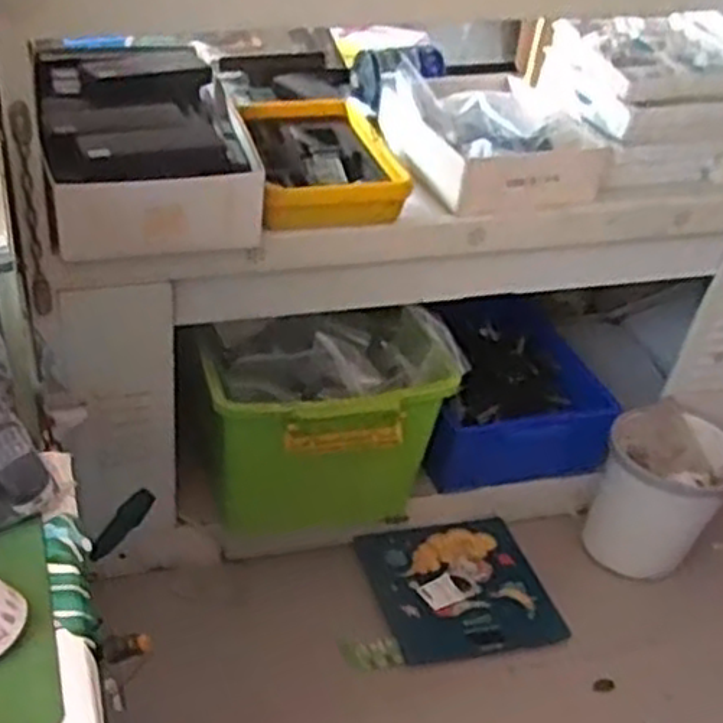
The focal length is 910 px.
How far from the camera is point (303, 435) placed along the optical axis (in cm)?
127.0

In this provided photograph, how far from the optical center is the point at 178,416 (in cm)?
130.1

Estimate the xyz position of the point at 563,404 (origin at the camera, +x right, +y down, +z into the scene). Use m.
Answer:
(0.333, 0.083, 1.625)

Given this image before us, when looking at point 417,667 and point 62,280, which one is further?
point 417,667

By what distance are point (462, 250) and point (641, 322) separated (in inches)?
28.34

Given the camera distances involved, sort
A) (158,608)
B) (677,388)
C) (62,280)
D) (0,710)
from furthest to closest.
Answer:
(677,388), (158,608), (62,280), (0,710)

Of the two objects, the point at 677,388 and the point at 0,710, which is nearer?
the point at 0,710

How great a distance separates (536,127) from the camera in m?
1.324

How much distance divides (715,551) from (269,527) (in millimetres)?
791

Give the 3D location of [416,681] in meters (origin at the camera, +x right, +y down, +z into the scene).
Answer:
(0.083, 0.481, 1.336)

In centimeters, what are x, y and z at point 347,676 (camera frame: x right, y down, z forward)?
(-2.0, 47.1, 132.1)

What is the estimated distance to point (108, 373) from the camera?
122.2 cm

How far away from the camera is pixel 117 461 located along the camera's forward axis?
130.5 centimetres

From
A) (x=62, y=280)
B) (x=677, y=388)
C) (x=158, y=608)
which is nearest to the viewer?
(x=62, y=280)

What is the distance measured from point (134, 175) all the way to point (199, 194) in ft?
0.270

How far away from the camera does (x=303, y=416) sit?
125.9 centimetres

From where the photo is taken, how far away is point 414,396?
4.504 ft

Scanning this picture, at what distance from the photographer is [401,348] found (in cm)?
143.6

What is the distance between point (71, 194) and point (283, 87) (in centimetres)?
56.2

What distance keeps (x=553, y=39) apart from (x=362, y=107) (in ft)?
0.920

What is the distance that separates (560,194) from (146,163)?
0.548 metres

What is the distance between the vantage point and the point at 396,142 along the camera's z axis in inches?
54.91
